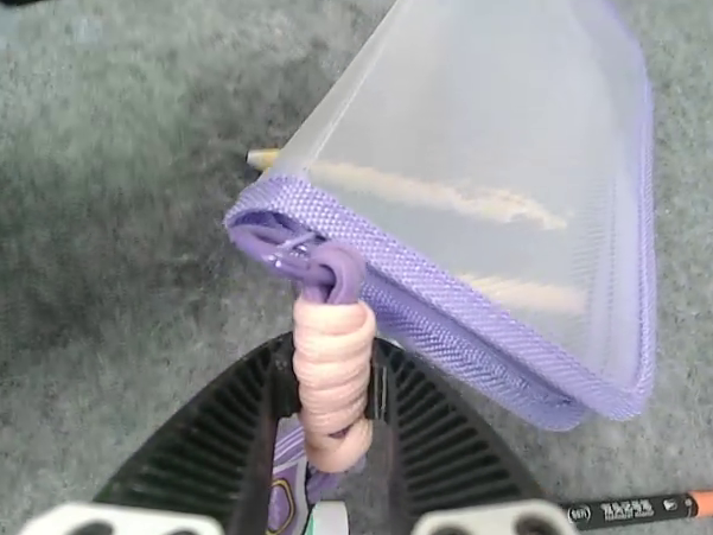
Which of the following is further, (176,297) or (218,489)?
(176,297)

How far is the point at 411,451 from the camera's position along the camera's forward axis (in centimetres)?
9.3

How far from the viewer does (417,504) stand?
0.081 metres

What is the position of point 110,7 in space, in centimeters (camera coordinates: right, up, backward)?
(-10.0, 10.6, -22.0)

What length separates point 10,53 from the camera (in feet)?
0.681

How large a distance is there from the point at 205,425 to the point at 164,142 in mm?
150

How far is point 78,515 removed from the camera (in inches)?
2.86

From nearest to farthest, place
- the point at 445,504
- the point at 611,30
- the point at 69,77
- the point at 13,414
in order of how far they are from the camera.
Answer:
the point at 445,504 → the point at 13,414 → the point at 69,77 → the point at 611,30

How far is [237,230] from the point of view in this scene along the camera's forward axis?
0.126 m

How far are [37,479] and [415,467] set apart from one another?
6.25 inches

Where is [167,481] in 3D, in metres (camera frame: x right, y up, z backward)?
(-0.029, -0.033, -0.083)

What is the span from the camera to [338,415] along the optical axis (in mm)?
118

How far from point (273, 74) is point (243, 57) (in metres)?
0.014

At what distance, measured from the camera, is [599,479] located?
0.756 feet

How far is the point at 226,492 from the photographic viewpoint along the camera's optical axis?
0.083 metres

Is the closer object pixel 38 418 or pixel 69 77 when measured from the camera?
pixel 38 418

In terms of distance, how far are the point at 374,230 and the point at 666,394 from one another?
19.1cm

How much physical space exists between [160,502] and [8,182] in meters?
0.170

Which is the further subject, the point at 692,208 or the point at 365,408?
the point at 692,208

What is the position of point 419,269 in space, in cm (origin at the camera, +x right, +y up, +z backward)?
(1.7, -0.1, -14.4)

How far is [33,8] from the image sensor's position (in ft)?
0.697

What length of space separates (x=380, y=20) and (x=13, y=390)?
21.1cm

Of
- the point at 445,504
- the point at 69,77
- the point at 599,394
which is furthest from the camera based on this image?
the point at 69,77
